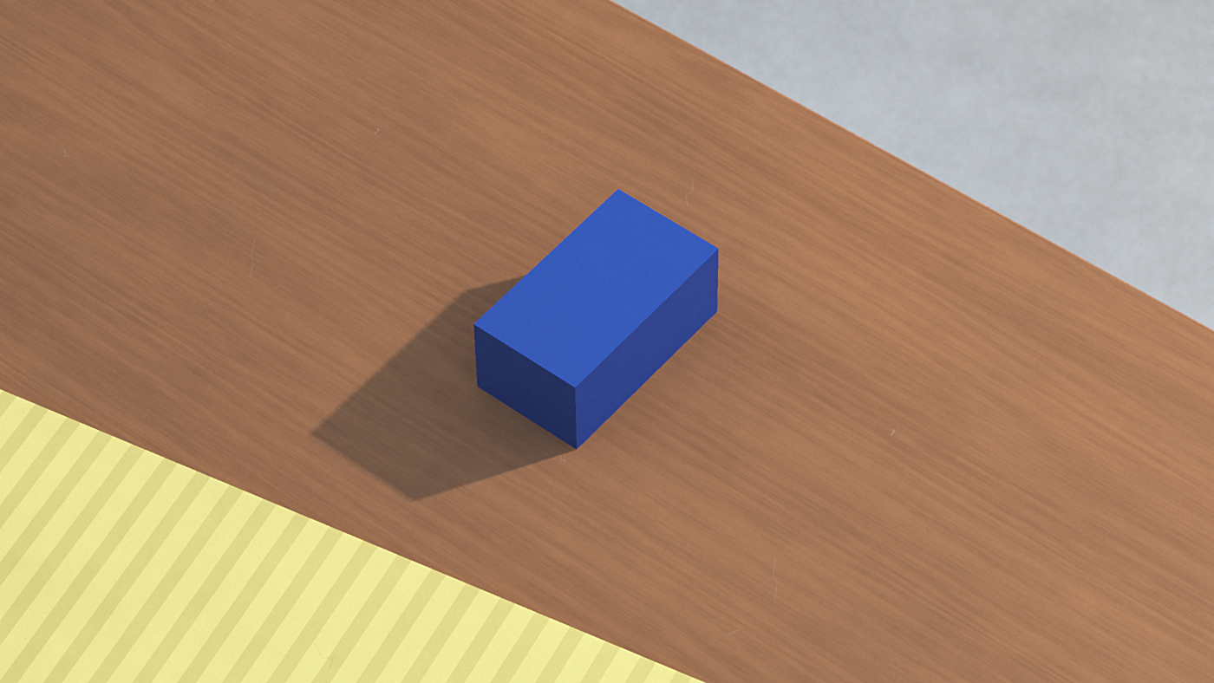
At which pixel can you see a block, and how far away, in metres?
[597, 318], 0.932 metres

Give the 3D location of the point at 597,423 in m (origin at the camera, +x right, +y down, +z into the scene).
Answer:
(-0.002, 0.021, 0.939)

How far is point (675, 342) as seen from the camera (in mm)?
954

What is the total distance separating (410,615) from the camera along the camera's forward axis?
0.902 metres

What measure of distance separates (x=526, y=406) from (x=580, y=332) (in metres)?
0.026

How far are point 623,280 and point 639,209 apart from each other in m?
0.024

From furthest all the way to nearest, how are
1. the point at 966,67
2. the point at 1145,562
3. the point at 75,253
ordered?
the point at 966,67
the point at 75,253
the point at 1145,562

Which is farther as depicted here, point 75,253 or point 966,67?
point 966,67

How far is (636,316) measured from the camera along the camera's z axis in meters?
0.932

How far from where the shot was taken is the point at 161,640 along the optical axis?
89.8 cm

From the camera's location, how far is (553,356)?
36.37 inches

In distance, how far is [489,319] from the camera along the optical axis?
36.68 inches

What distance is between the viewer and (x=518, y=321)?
931 millimetres

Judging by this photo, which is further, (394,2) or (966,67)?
(966,67)

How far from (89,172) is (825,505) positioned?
0.226 metres

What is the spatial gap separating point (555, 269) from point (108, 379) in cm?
11.9

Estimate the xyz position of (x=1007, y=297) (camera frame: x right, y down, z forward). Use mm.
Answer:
(105, -11, 968)

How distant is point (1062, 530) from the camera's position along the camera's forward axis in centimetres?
91.9
